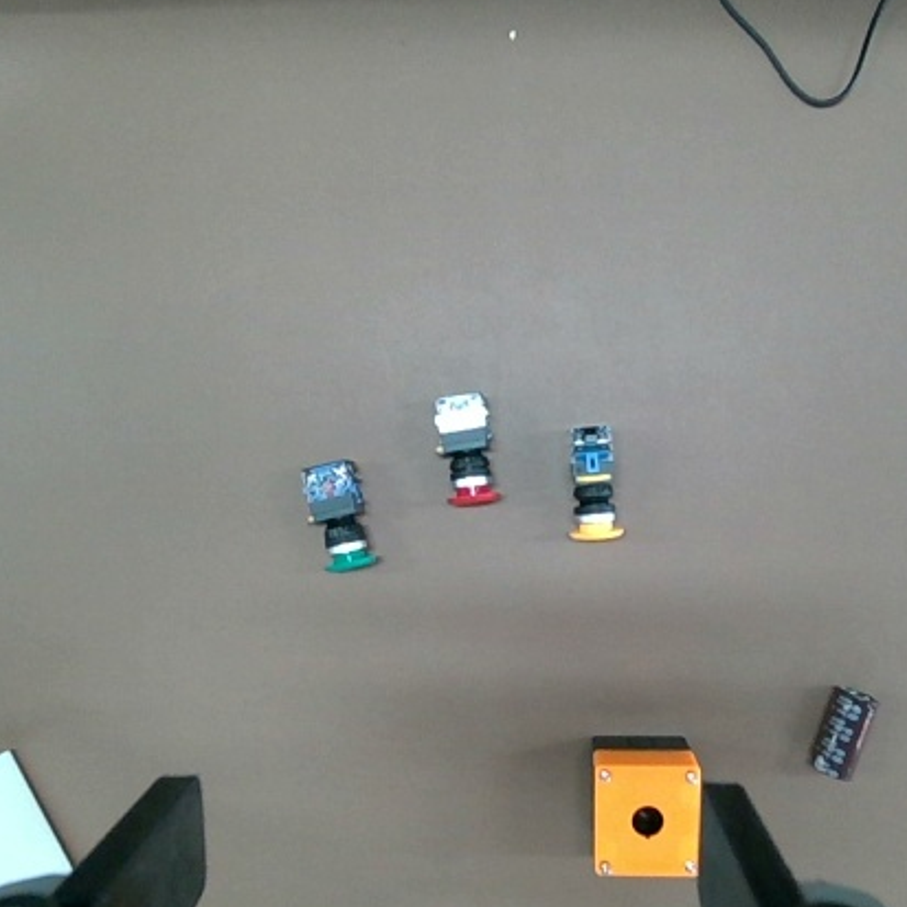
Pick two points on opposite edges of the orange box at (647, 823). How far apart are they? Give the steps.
Actual size ≈ 9.4 cm
Opposite edges: (647, 736), (647, 875)
Apparent size = 875 - 736 = 139 px
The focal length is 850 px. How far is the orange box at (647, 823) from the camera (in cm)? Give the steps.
Distance = focal length × actual size / apparent size = 850 × 9.4 / 139 = 57.5 cm
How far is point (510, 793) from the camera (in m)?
0.65
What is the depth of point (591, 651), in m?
0.64
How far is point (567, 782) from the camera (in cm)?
64.4
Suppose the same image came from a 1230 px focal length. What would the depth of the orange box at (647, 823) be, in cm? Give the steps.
Distance = focal length × actual size / apparent size = 1230 × 9.4 / 139 = 83.2 cm
